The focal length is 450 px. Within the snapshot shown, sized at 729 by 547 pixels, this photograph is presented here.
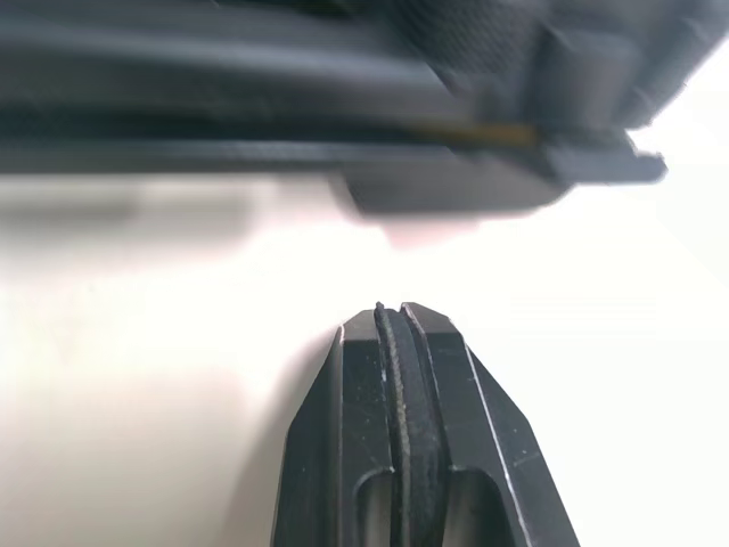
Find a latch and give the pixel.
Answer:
(456,188)

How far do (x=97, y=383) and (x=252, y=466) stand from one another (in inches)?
1.29

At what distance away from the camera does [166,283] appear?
0.317ft

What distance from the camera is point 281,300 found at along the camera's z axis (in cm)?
9.7

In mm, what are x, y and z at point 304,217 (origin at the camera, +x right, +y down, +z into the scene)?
(-15, -13, 108)

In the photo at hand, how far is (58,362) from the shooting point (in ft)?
0.269

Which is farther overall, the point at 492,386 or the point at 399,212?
the point at 399,212

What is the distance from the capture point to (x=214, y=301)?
0.097 meters

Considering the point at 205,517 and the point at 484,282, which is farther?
the point at 484,282

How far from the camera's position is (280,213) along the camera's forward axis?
0.107m

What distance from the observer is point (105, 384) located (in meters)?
0.083

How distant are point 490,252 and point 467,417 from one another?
0.232ft

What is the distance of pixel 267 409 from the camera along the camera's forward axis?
9.0 cm

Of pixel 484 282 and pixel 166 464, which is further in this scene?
pixel 484 282

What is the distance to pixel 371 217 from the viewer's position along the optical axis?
4.46 inches

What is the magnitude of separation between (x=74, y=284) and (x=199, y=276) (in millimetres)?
24

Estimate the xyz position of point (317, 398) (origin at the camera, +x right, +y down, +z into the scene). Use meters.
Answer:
(-0.008, 0.019, 0.070)

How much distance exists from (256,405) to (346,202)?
53mm
